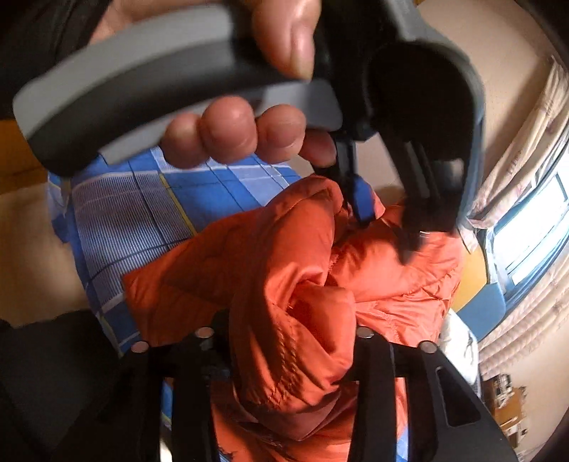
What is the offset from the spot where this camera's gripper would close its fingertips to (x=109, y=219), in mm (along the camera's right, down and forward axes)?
(-218, -60, 79)

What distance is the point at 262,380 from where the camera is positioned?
0.08 metres

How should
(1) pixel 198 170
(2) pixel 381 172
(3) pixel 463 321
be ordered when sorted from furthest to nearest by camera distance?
(2) pixel 381 172 > (3) pixel 463 321 > (1) pixel 198 170

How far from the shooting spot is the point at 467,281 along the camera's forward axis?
0.94 metres

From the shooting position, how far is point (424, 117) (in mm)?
62

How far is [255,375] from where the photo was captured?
3.11 inches

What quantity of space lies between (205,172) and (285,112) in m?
0.36

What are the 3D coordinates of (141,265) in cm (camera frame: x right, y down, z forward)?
(-16.1, 3.0, 20.7)

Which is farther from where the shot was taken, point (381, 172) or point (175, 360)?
point (381, 172)

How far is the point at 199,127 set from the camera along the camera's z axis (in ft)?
0.20

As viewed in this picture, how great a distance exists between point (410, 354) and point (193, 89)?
0.12 metres

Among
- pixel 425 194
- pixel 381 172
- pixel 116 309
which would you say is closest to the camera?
pixel 425 194

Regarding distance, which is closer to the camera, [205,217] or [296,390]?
[296,390]

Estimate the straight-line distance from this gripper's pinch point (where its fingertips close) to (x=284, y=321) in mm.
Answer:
45

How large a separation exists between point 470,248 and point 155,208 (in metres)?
1.40

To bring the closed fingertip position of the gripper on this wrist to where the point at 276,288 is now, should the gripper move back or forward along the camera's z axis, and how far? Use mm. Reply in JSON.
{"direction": "back", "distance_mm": 36}

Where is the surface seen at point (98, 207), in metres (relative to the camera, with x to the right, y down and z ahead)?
(-0.237, -0.040, 0.204)

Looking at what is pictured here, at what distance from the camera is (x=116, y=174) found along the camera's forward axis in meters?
0.25

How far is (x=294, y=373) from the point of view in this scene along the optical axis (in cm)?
7.6

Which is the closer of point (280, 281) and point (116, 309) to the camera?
point (280, 281)

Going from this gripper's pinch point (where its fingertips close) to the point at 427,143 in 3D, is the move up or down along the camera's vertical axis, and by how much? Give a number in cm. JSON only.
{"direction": "up", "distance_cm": 7.5}

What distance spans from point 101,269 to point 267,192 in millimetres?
360

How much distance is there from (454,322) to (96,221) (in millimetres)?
1250

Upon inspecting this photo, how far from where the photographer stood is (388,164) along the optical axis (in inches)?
52.12

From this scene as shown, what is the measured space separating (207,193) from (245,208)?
0.242 feet

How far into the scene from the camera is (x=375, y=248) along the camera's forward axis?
0.449 ft

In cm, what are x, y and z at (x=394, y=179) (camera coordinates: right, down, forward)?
(74.4, -40.3, 132.5)
